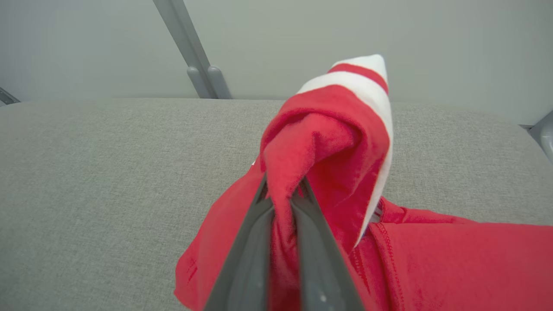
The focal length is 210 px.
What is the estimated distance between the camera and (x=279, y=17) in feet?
1.518

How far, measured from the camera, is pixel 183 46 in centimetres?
56.4

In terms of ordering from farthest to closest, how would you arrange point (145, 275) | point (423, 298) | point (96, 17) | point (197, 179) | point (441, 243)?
point (96, 17) → point (197, 179) → point (145, 275) → point (441, 243) → point (423, 298)

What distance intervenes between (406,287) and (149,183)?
28.0 cm

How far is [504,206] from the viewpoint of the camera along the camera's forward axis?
212 mm

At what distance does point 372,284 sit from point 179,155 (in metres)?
0.254

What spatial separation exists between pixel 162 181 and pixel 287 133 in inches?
8.84

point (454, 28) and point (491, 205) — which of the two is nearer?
point (491, 205)

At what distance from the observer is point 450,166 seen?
0.800 feet

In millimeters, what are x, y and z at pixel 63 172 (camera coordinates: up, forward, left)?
(-25, 286, 297)

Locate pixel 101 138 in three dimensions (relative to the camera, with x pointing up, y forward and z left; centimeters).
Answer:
(2.4, 31.9, 26.7)

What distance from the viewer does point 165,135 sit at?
0.309 meters

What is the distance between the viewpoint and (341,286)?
5.2cm

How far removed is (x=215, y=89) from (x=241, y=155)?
0.465m

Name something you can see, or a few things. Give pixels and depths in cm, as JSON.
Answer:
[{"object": "red cloth", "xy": [328, 146], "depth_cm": 9.3}]

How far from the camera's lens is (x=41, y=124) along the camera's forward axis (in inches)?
14.29

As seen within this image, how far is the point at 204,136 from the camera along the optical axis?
0.987 ft

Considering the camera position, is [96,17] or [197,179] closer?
[197,179]
